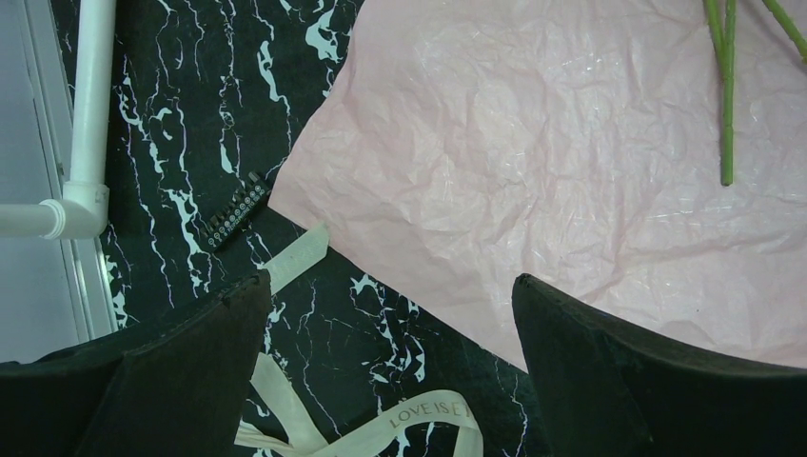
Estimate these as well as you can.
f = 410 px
Q1. A point further along the ray from the beige ribbon at column 418, row 418 past the small black strip at column 236, row 209 lies on which side of the small black strip at column 236, row 209, left or right?
A1. left

Q2. Scanning the photo from the right edge inward, does the small black strip at column 236, row 209 show up later than the beige ribbon at column 418, row 418?
A2. yes

